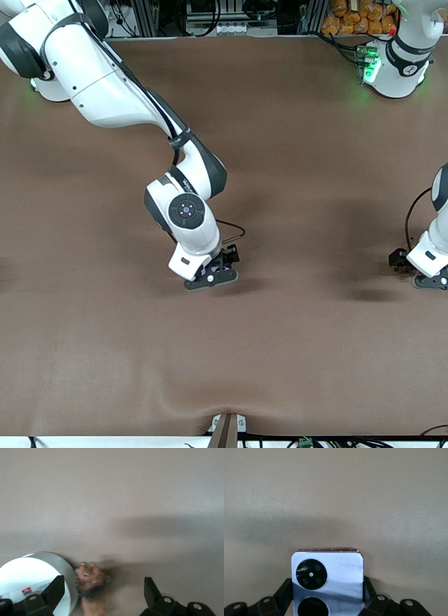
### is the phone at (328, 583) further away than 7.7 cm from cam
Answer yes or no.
Yes

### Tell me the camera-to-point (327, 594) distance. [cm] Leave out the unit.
13.3

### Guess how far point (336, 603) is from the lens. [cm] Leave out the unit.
13.3

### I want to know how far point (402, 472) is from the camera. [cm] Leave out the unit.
14.1

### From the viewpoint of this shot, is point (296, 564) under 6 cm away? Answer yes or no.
No

